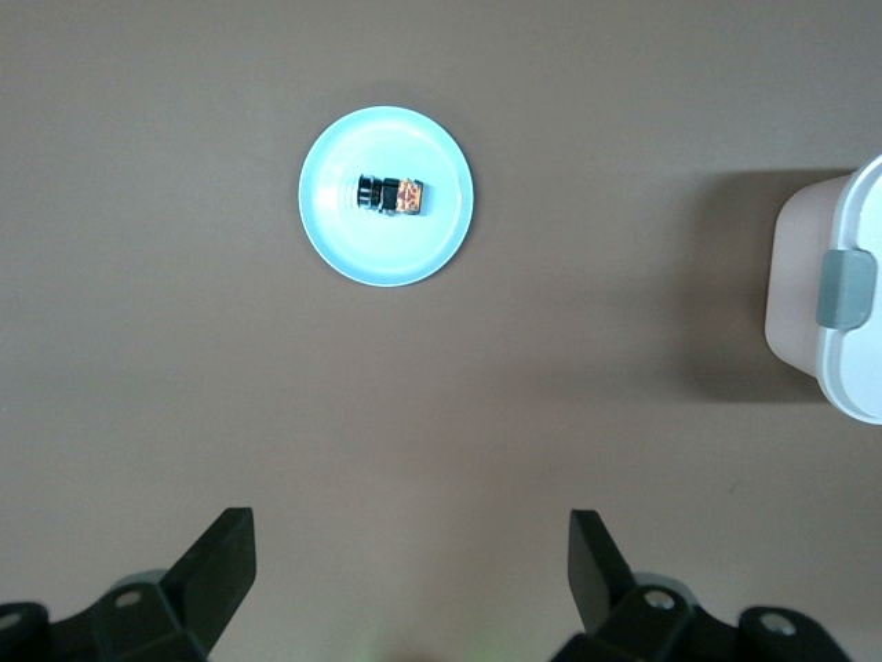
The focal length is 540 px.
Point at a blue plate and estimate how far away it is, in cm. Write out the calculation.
Location: (383, 141)
Edges: (386, 106), (386, 286)
Size in the image = 286 − 106 = 180 px
Real size ≈ 18.6 cm
Depth = focal length × real size / size in the image = 540 × 18.6 / 180 = 55.8 cm
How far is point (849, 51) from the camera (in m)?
0.542
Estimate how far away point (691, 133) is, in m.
0.560
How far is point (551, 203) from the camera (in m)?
0.577
